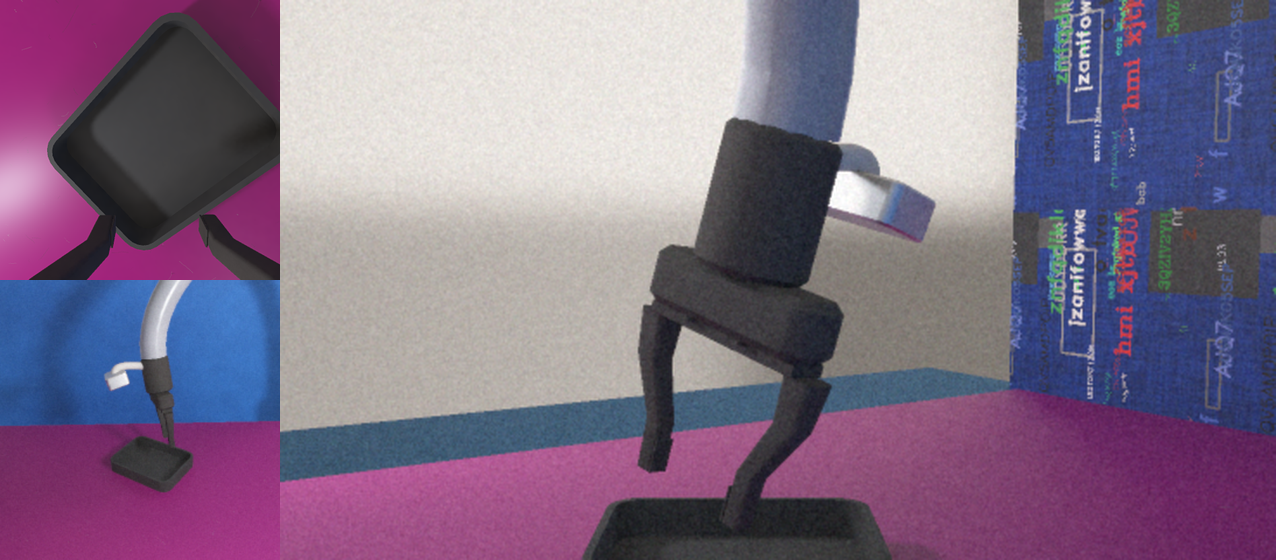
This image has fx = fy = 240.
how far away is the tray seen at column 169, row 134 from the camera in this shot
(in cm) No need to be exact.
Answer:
~18 cm
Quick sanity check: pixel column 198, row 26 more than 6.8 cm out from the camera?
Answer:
yes
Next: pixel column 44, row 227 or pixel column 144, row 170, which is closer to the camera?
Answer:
pixel column 144, row 170
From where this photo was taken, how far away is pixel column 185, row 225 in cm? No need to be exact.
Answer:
~18 cm
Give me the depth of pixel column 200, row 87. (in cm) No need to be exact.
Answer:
~17 cm
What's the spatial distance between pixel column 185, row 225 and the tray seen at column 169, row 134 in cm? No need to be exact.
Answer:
~7 cm
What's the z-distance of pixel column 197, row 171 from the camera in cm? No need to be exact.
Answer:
~18 cm
